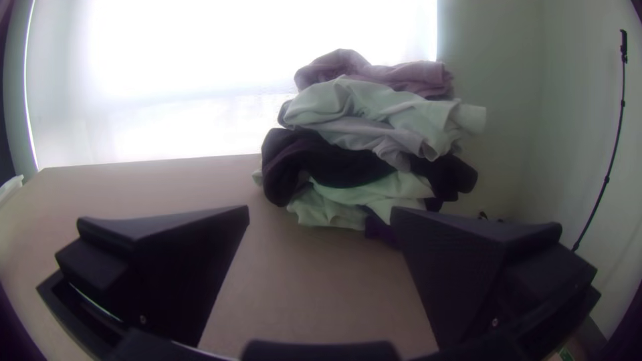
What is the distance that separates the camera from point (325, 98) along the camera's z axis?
303mm

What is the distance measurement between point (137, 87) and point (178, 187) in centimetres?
42.3

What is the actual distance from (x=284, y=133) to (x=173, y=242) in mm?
309

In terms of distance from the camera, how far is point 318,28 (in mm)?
592

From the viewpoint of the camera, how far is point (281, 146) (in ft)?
1.105

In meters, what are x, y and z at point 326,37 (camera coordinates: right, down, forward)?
(0.012, -0.335, 0.607)

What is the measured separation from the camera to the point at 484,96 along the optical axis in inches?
31.74

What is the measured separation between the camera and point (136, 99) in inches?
20.95

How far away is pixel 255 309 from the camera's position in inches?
6.89

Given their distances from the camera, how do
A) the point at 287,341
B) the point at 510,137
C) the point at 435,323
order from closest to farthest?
the point at 435,323
the point at 287,341
the point at 510,137

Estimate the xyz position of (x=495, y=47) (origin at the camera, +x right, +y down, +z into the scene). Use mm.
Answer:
(777, -473, 728)

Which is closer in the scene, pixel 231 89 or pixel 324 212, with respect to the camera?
pixel 324 212

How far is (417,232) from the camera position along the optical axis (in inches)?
3.15

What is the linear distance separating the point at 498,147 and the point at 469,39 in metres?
0.578

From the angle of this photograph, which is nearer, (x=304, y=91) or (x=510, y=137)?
(x=304, y=91)

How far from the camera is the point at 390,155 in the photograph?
22.6 cm

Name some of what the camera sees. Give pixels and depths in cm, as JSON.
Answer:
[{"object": "pink garment", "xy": [375, 73], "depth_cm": 29.0}]

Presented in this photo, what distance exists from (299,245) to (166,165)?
0.408m
